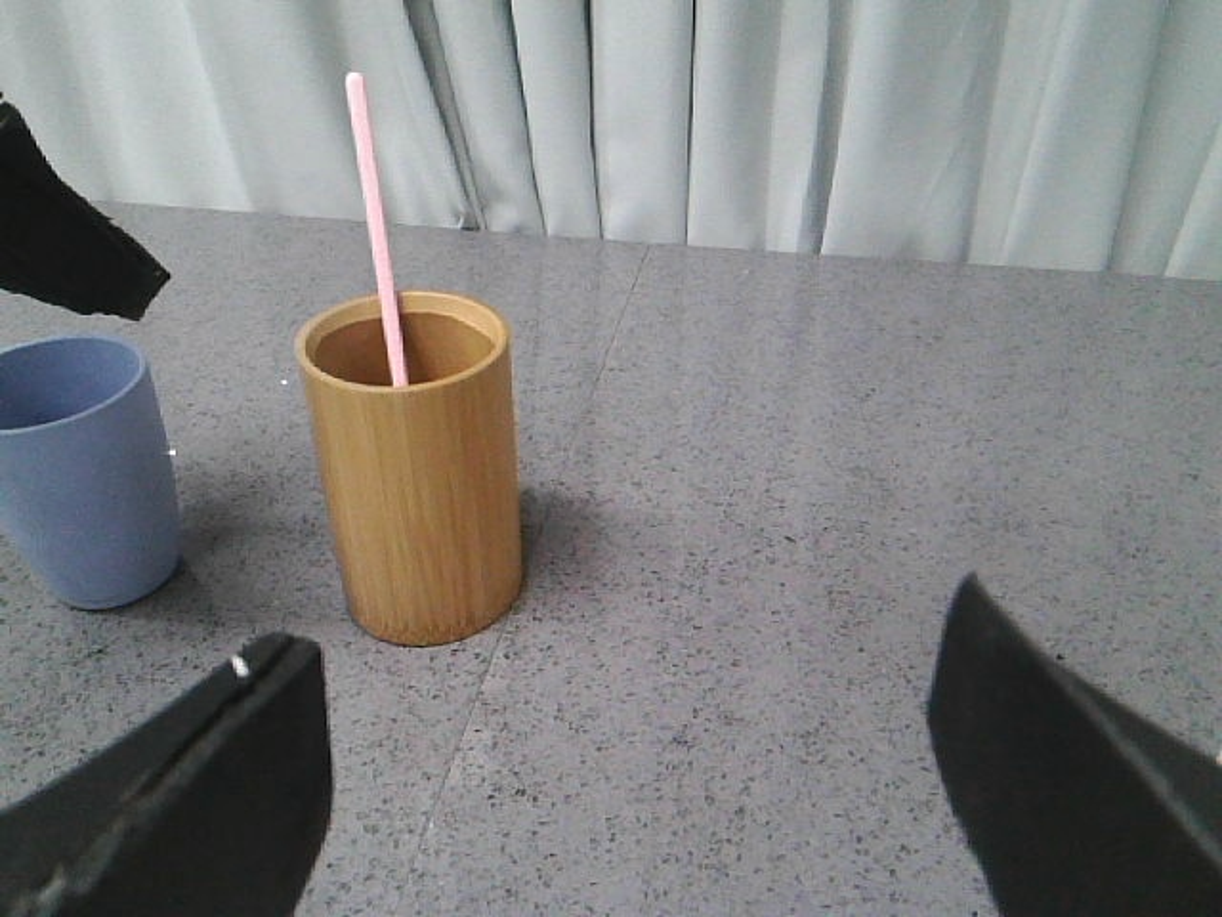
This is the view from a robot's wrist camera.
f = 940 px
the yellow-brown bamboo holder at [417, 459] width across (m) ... 0.08
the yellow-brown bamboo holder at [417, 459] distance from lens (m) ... 0.35
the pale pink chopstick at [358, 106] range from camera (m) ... 0.35
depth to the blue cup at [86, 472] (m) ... 0.38
